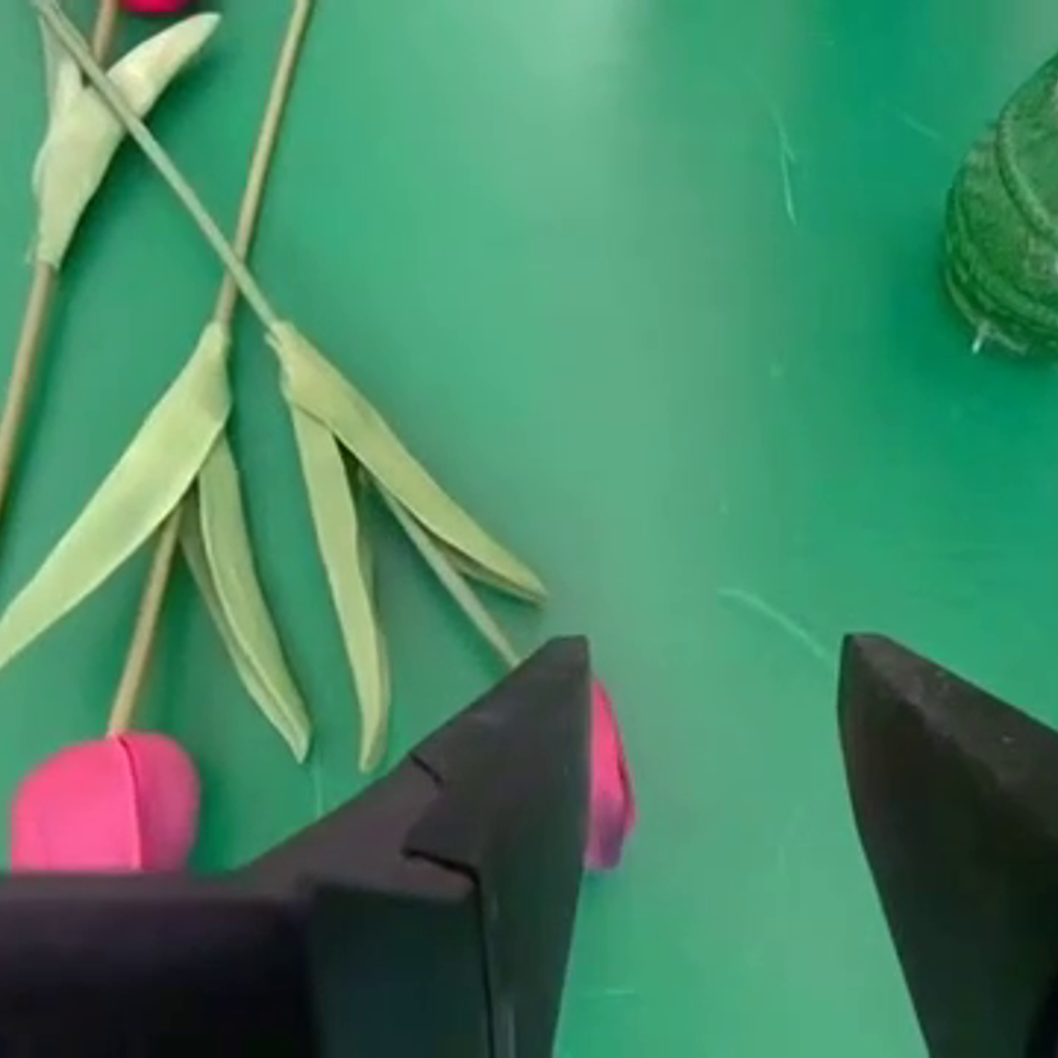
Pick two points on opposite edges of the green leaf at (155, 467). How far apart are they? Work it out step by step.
Physical span ≈ 8.4 cm
Opposite edges: (28, 645), (225, 370)
Apparent span = √((225 - 28)² + (645 - 370)²) = 338 px
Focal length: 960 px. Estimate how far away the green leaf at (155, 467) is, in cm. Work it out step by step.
Distance = focal length · physical span / apparent span = 960 · 8.4 / 338 = 23.9 cm
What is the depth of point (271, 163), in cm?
28.8
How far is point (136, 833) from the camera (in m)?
0.187
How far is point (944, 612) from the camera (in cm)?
25.9
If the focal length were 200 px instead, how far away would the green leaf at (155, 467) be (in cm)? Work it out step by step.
Distance = focal length · physical span / apparent span = 200 · 8.4 / 338 = 5.0 cm
